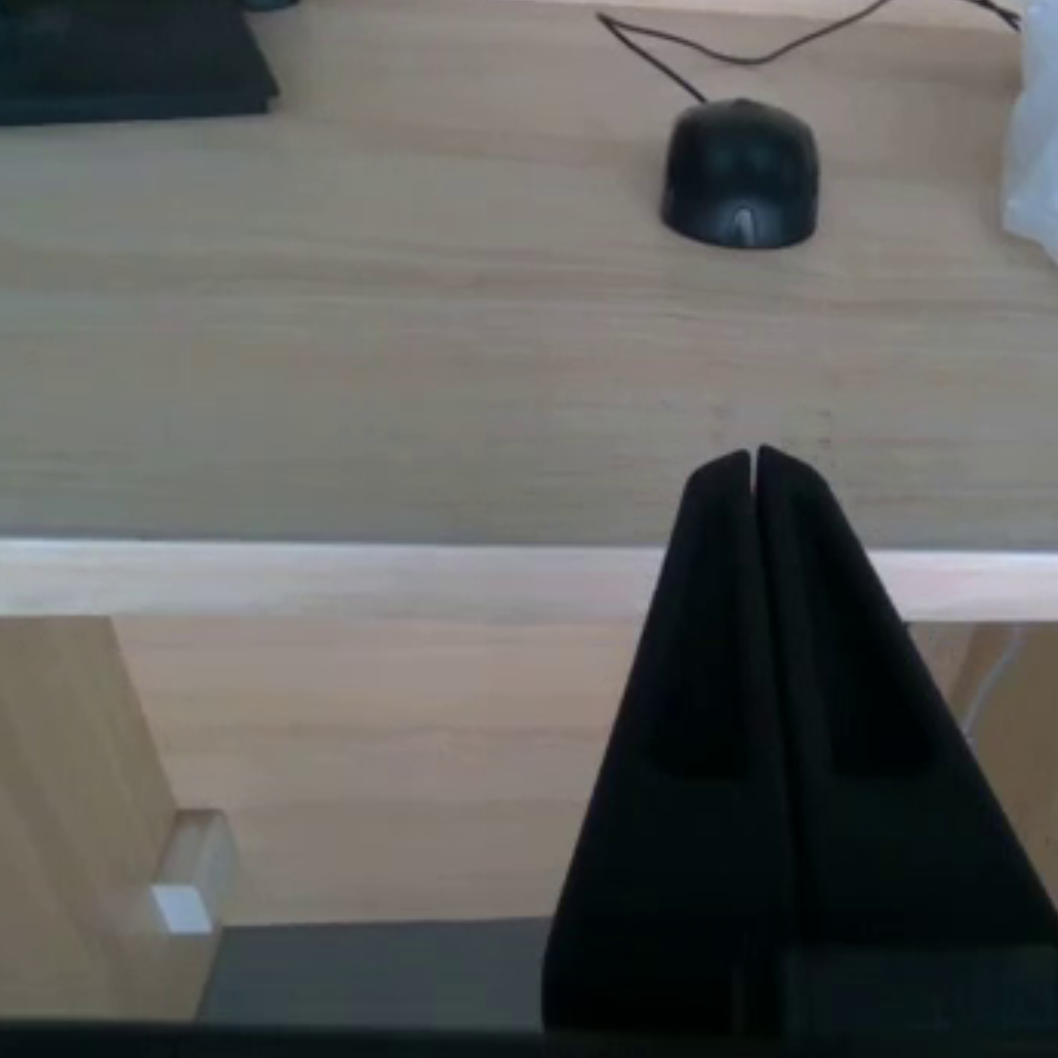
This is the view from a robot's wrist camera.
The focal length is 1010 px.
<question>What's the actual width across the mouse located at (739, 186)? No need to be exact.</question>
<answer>5 centimetres</answer>
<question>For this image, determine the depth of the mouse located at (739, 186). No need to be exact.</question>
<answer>32 centimetres</answer>
